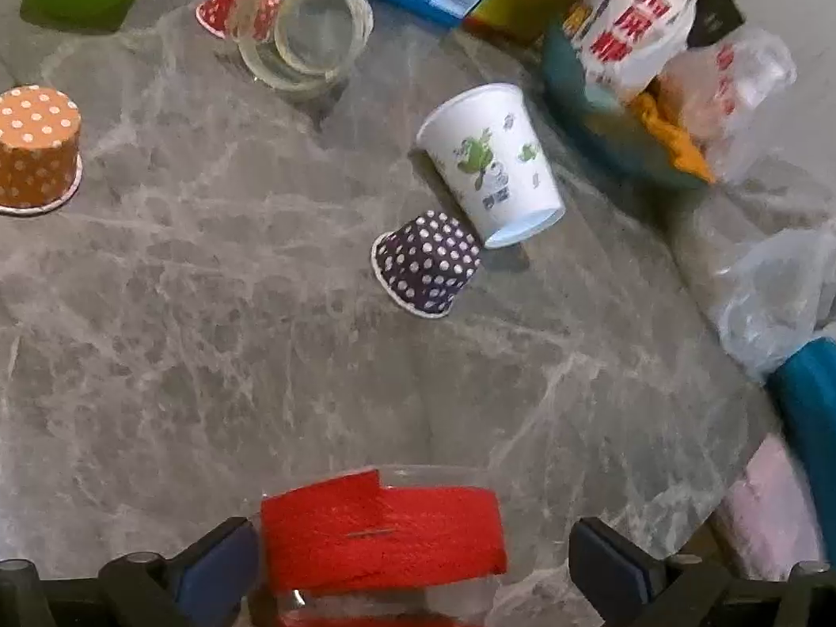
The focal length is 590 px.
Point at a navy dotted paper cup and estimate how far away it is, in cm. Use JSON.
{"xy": [423, 264], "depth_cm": 25.5}
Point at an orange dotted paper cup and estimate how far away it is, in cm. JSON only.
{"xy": [23, 167], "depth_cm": 15.6}
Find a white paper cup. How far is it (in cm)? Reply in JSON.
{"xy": [480, 138], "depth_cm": 29.8}
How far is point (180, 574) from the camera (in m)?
0.106
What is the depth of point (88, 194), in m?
0.191
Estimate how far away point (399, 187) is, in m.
0.312
